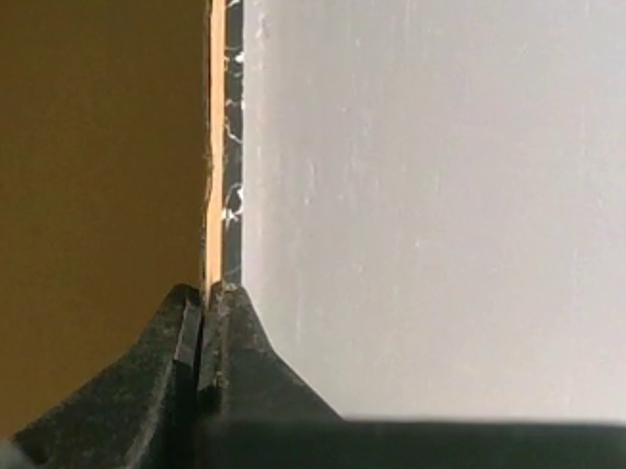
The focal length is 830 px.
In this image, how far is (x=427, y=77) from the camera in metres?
0.592

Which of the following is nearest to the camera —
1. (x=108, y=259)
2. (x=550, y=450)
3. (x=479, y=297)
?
(x=550, y=450)

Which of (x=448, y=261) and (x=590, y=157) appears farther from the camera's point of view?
(x=448, y=261)

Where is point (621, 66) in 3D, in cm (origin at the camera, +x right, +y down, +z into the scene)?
(19.7, -10.9, 54.7)

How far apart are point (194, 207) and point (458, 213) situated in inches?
16.42

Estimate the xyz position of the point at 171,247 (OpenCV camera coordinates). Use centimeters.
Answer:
(-3.5, 0.3, 20.1)

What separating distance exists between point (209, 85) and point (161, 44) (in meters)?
0.016

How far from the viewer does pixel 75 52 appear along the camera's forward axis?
208 mm

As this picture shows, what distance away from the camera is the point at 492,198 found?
0.587 m

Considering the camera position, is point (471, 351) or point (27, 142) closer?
point (27, 142)

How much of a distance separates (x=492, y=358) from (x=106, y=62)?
453 mm

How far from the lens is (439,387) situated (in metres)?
0.619

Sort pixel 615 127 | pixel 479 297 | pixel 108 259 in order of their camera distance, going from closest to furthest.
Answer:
pixel 108 259 < pixel 615 127 < pixel 479 297

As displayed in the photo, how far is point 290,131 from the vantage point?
632 millimetres

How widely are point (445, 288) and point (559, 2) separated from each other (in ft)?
0.688

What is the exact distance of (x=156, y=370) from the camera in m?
0.098

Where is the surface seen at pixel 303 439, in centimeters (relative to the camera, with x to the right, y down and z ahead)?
(0.0, 0.8, 3.5)

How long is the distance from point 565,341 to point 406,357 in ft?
0.368

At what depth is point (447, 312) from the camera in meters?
0.609

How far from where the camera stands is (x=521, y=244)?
0.585 metres

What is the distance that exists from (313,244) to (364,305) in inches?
2.37

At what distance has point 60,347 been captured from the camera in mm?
213
